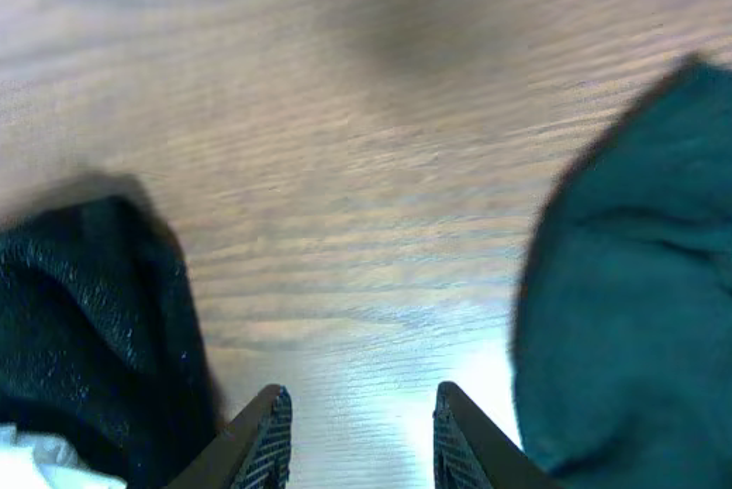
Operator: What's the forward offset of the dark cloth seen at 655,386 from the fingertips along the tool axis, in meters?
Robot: 0.107
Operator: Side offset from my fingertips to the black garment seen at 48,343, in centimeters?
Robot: 15.6 left
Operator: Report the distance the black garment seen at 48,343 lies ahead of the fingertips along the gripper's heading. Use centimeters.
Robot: 11.7
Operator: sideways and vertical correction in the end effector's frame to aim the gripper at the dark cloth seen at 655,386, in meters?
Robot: 0.158 right / 0.097 down
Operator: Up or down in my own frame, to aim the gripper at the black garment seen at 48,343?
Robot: down
